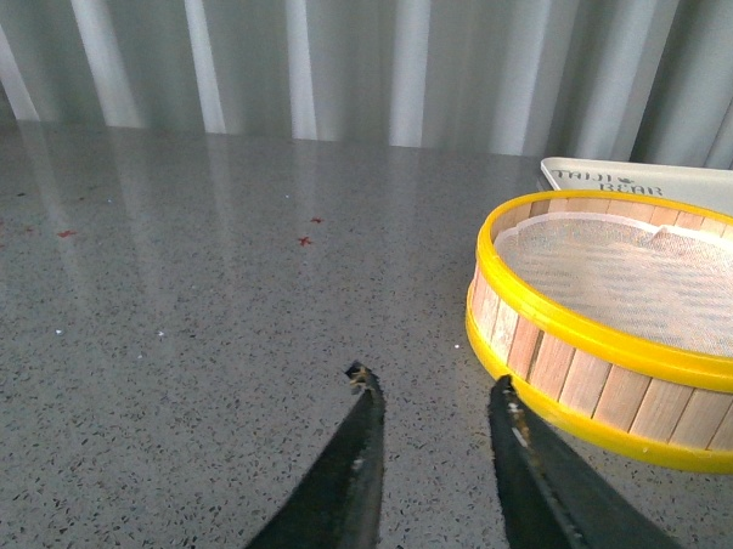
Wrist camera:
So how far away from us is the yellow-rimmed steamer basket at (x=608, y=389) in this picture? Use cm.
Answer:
23.2
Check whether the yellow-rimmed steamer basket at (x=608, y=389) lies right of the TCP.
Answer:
Yes
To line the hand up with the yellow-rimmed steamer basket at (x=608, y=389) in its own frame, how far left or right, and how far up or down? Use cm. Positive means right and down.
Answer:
(9.7, 8.4)
